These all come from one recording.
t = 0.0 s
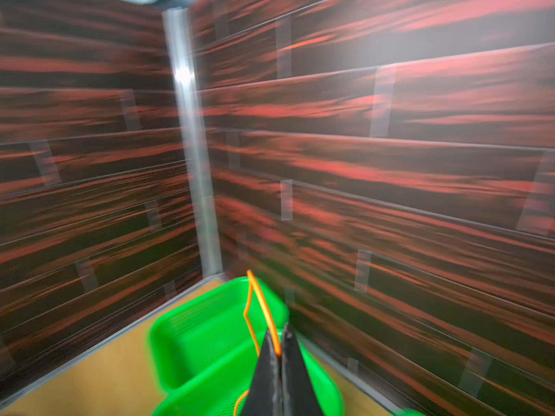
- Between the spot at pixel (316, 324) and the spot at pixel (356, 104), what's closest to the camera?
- Closer: the spot at pixel (356, 104)
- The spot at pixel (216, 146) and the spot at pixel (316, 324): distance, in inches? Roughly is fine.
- It's about 25in.
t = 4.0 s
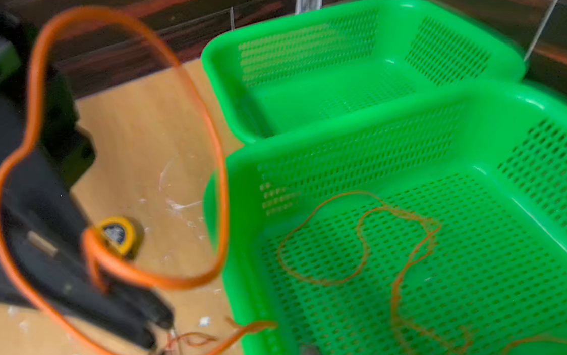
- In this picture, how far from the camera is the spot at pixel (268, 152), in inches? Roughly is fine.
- The depth is 13in.
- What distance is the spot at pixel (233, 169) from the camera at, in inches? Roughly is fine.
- Approximately 13in.
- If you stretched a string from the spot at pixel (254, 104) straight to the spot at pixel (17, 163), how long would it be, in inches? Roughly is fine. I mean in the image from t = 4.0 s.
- I get 19in.
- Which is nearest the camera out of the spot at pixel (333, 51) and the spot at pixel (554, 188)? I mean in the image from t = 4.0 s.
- The spot at pixel (554, 188) sits closer.
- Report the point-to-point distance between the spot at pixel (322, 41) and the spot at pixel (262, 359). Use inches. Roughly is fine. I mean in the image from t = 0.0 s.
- I get 21in.
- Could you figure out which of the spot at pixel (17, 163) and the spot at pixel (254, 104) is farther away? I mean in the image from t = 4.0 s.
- The spot at pixel (254, 104), I'd say.
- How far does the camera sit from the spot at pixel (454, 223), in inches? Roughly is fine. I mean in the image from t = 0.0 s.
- The depth is 15in.
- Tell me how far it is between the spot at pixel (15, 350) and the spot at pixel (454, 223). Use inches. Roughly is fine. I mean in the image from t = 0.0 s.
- That's roughly 45in.
